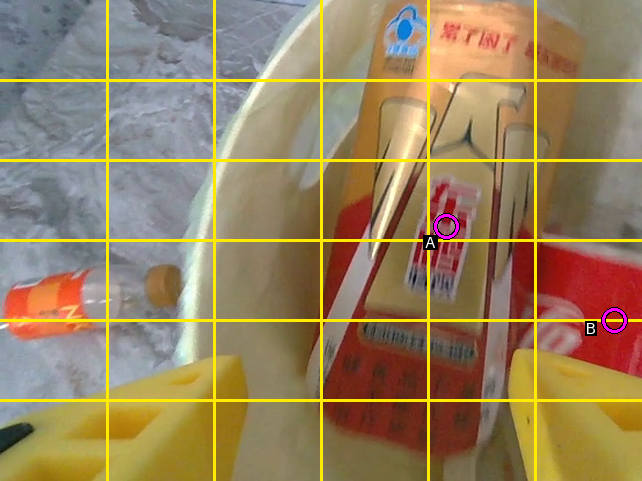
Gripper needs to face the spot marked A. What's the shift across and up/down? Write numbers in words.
right by two centimetres and up by one centimetre
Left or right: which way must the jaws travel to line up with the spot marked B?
right
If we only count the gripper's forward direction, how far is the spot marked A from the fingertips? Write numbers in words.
four centimetres
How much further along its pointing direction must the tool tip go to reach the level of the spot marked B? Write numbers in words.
three centimetres
